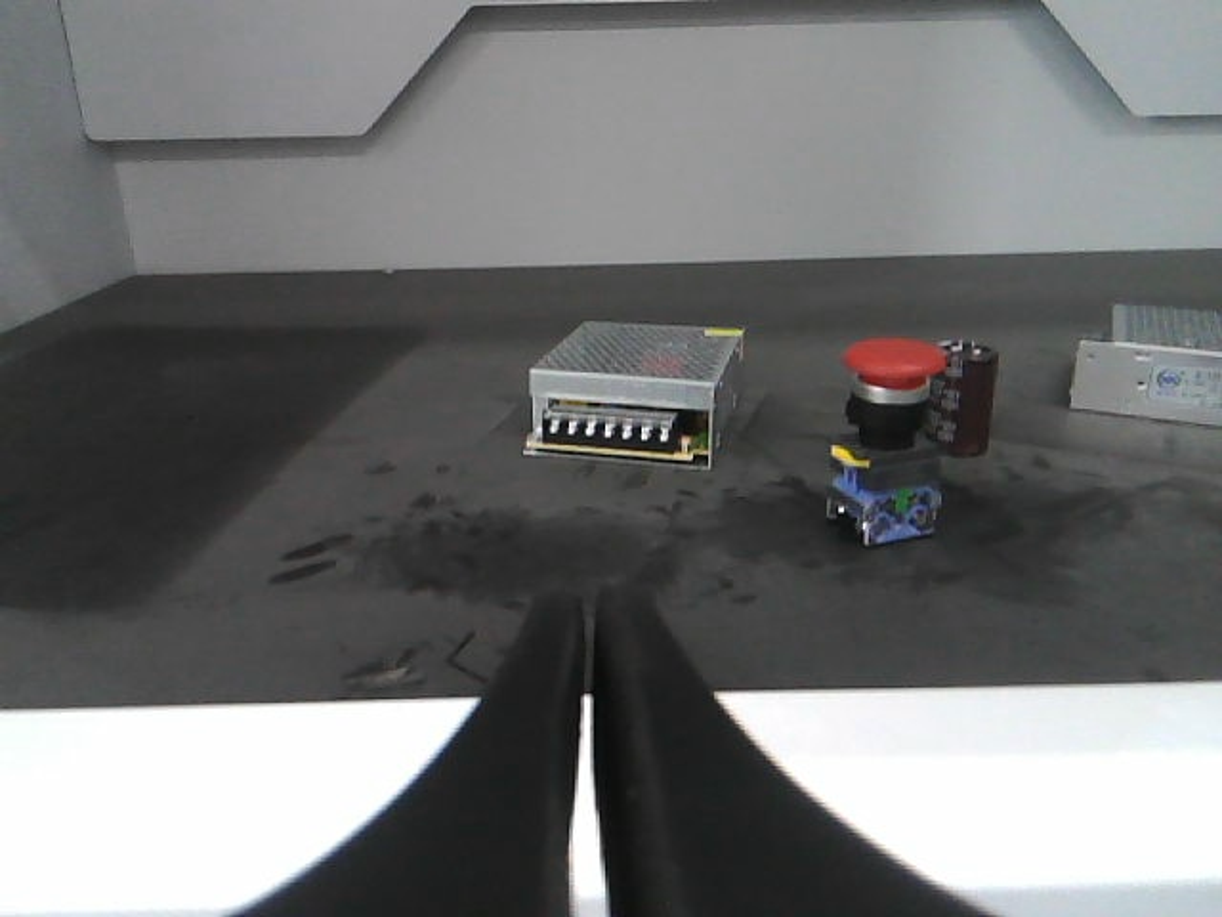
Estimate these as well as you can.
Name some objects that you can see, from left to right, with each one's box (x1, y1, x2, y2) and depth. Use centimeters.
- silver metal power supply: [525, 321, 745, 468]; 47.4 cm
- red emergency stop button: [842, 338, 947, 390]; 36.4 cm
- black cylindrical capacitor: [926, 340, 999, 457]; 46.1 cm
- silver metal power supply: [1071, 304, 1222, 426]; 49.8 cm

